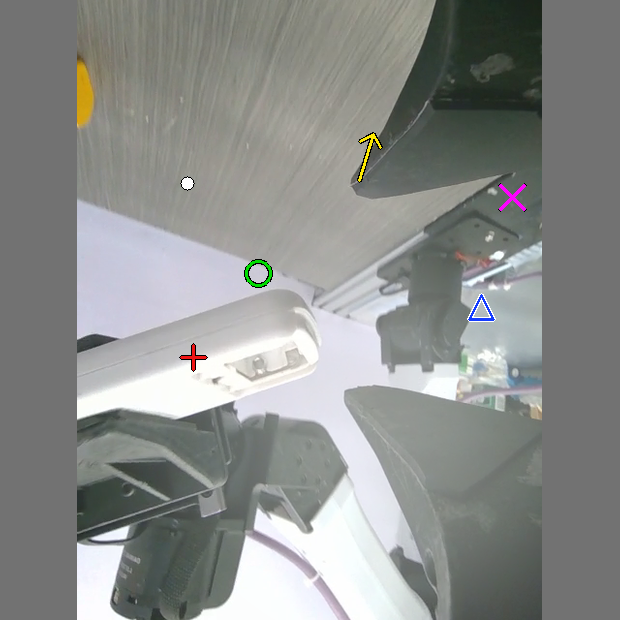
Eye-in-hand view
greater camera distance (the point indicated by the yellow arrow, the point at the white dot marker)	The point at the white dot marker
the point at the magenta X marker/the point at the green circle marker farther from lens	The point at the green circle marker
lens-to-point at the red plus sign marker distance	10.8 centimeters
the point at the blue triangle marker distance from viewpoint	63.5 centimeters
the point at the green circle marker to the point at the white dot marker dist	27.9 centimeters
